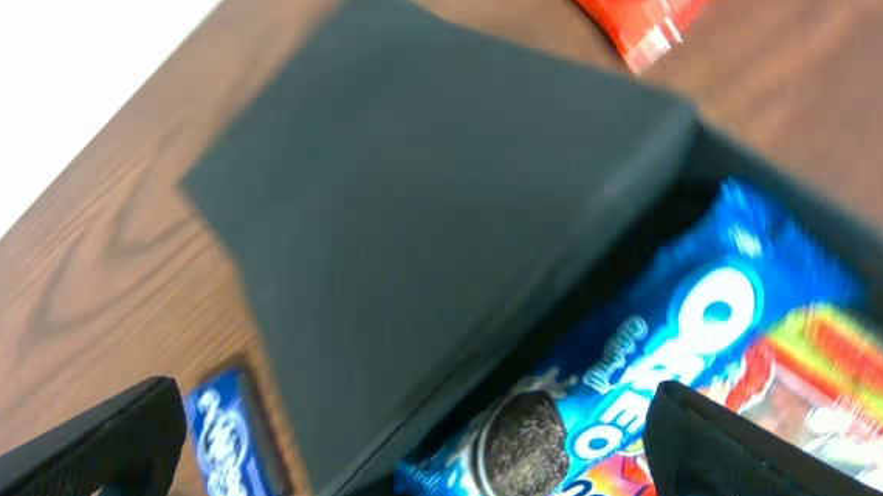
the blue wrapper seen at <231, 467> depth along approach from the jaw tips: 4 in
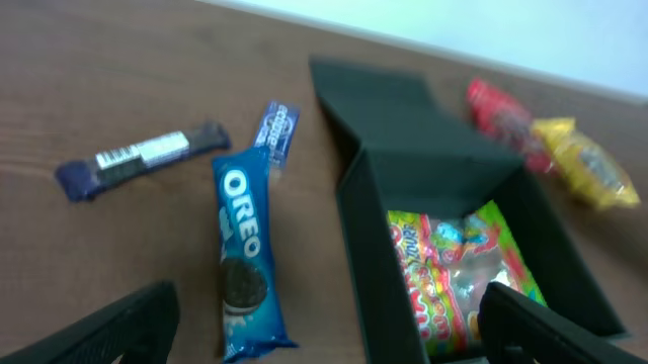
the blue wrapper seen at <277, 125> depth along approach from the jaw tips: 11 in
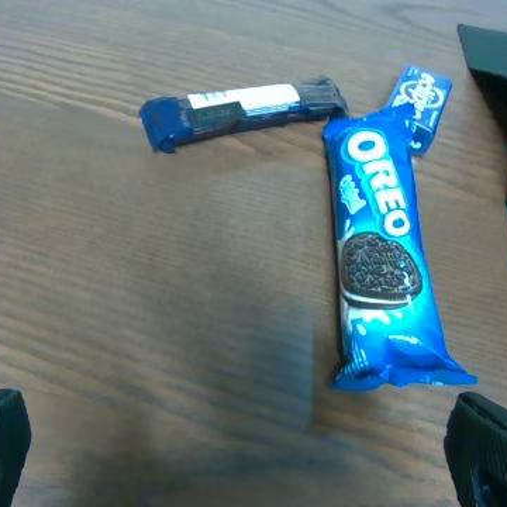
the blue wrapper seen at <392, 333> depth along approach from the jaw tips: 3 in
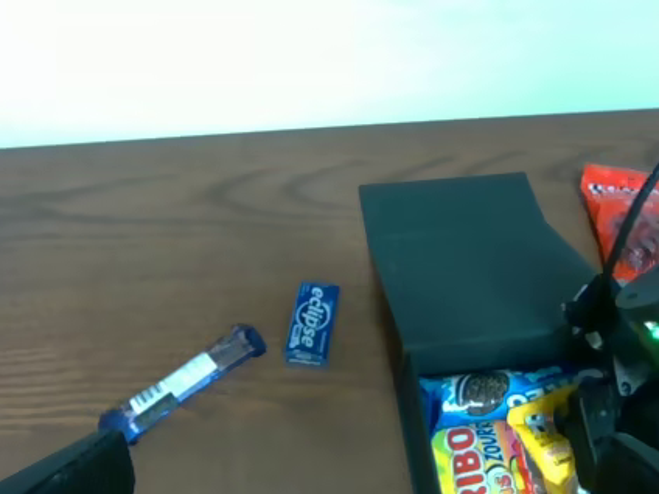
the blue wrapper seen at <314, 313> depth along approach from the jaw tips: 13 in
